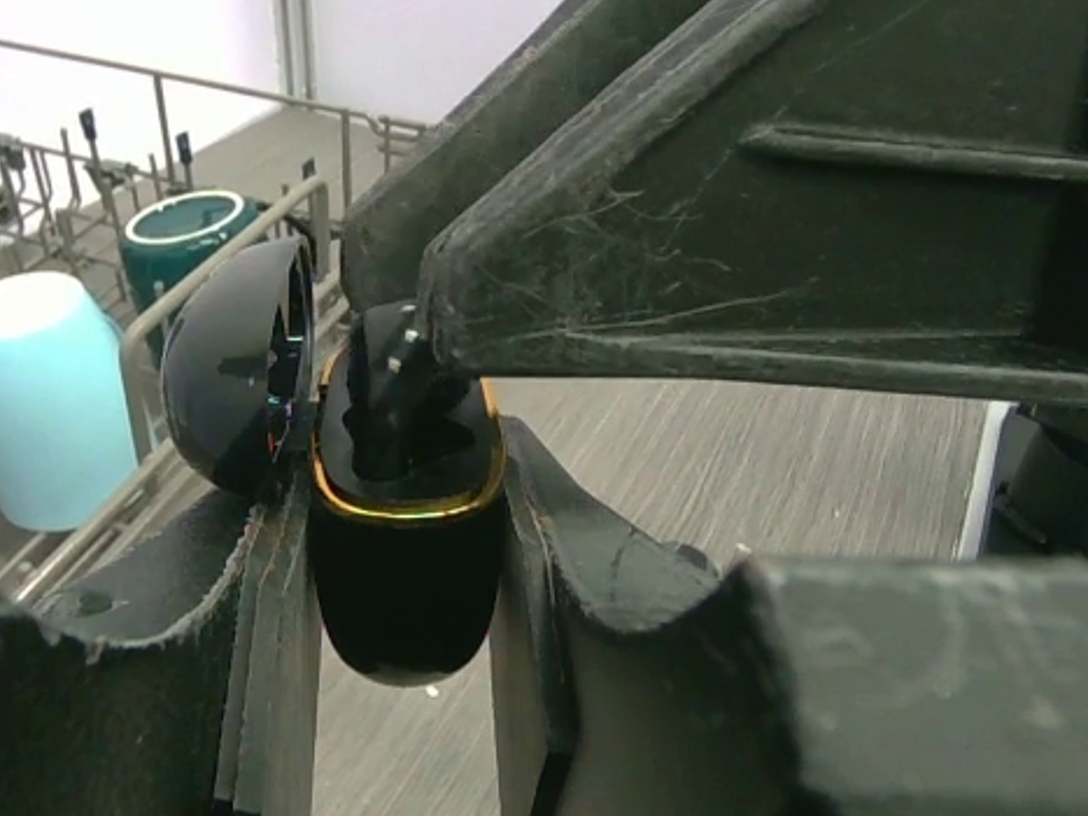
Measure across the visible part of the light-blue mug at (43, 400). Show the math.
Physical size ~ 12.1 cm
Opposite edges: (27, 273), (60, 529)
Apparent size = sqrt((60 - 27)**2 + (529 - 273)**2) = 258 px
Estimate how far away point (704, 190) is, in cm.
8.6
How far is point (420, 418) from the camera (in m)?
0.101
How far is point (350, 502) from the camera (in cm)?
9.9
